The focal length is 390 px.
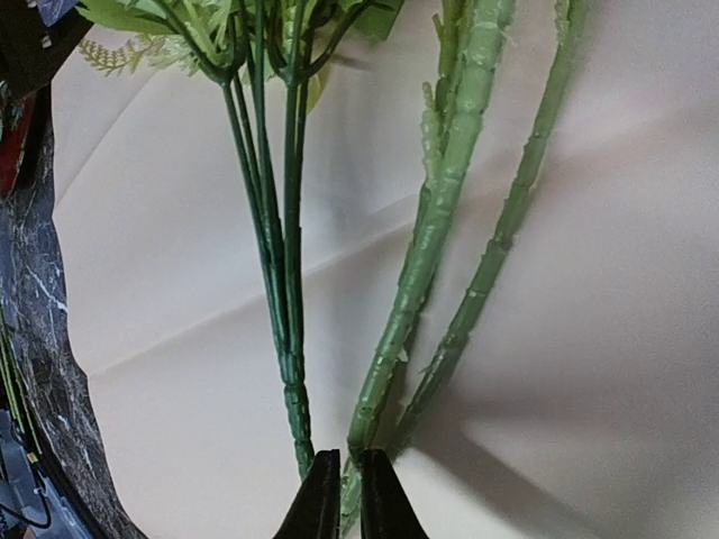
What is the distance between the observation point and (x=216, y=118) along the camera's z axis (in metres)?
0.138

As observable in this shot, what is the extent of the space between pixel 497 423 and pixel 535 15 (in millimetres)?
110

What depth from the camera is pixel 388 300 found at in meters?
0.106

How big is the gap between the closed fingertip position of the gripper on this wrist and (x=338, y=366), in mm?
31

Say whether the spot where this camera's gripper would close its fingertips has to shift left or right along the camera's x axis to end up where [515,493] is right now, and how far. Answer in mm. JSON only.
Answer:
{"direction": "right", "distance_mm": 46}

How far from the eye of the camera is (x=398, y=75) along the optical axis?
101 mm

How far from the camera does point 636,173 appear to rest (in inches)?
2.83

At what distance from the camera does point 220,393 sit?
144 millimetres

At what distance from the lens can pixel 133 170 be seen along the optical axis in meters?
0.170

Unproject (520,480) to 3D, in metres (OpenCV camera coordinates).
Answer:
(0.047, 0.058, 0.088)

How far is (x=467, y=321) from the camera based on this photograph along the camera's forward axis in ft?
0.310

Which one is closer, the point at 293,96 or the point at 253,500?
the point at 293,96

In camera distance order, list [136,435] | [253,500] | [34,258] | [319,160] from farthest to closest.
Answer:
[34,258] > [136,435] > [253,500] > [319,160]

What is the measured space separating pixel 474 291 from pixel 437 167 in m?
0.033

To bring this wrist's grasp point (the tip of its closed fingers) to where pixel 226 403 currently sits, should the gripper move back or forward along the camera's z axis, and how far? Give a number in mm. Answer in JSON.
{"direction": "forward", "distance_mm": 49}

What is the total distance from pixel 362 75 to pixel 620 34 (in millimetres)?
76

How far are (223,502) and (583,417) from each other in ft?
0.512

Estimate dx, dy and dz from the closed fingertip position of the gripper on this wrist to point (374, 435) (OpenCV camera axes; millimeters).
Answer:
(7, -2, 16)

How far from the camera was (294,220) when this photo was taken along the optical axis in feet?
0.332

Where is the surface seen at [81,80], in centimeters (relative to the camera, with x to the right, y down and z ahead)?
(-20.2, -14.3, 21.6)

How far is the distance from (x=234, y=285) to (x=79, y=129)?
19.6cm

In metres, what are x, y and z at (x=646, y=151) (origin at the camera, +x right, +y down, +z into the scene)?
(0.071, -0.029, 0.070)

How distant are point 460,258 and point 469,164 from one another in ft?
0.079

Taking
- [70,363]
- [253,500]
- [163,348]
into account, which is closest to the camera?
[253,500]

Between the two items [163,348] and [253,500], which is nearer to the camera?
[253,500]

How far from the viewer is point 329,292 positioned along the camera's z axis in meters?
0.115

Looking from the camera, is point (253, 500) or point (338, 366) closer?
point (338, 366)
